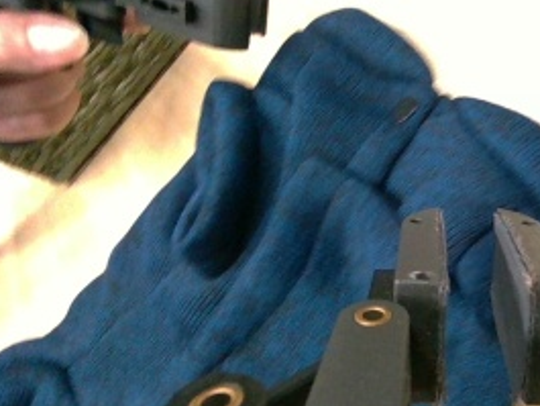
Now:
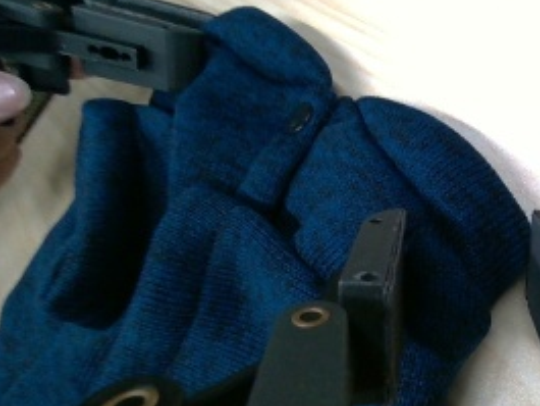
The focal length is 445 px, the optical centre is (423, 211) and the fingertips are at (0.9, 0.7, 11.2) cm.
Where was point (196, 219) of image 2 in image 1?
[314, 186]
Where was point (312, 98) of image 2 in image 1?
[416, 94]
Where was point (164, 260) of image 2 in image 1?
[286, 218]
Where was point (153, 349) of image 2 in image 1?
[264, 297]
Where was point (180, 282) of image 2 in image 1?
[296, 240]
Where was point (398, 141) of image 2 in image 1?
[499, 135]
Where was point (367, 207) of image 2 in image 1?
[471, 187]
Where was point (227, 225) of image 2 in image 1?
[340, 194]
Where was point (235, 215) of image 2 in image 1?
[348, 186]
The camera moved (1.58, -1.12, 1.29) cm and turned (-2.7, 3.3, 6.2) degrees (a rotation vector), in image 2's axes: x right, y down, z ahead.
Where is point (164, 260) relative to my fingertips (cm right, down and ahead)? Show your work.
Same point in image 1: (286, 218)
Lens distortion: small
Without the rotation = (286, 218) rotated by (2.7, -3.3, -6.2) degrees = (258, 213)
Disparity in x = 258 - 164 = 94 px
Pixels from centre = 258 - 423 = -165 px
Depth = (focal length * move right - pixels from centre * move ahead) / disparity = (445 * 1.58 - (-165) * 1.29) / 94 = (703.1 - (-212.85)) / 94 = 915.95 / 94 = 9.7 cm
Right of the camera = (x - centre x) * depth / focal length = (164 - 423) * 9.7 / 445 = -5.6 cm
Down from the camera = (y - centre y) * depth / focal length = (260 - 211) * 9.7 / 445 = 1.1 cm
From the fingertips = (right, down, depth) - fingertips = (-5.6, 1.1, 9.7) - (0.9, 0.7, 11.2) = (-6.5, 0.4, -1.5) cm
Between the fingers? no
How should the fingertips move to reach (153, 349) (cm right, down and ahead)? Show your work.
Same point in image 1: (264, 297)
Lens distortion: small
Without the rotation = (264, 297) rotated by (2.7, -3.3, -6.2) degrees = (245, 295)
Disparity in x = 245 - 153 = 92 px
Pixels from centre = 245 - 423 = -178 px
Depth = (focal length * move right - pixels from centre * move ahead) / disparity = (445 * 1.58 - (-178) * 1.29) / 92 = (703.1 - (-229.62)) / 92 = 932.72 / 92 = 10.1 cm
Right of the camera = (x - centre x) * depth / focal length = (153 - 423) * 10.1 / 445 = -6.1 cm
Down from the camera = (y - centre y) * depth / focal length = (349 - 211) * 10.1 / 445 = 3.1 cm
From the fingertips = (right, down, depth) - fingertips = (-6.1, 3.1, 10.1) - (0.9, 0.7, 11.2) = (-7.0, 2.4, -1.1) cm
Between the fingers? no
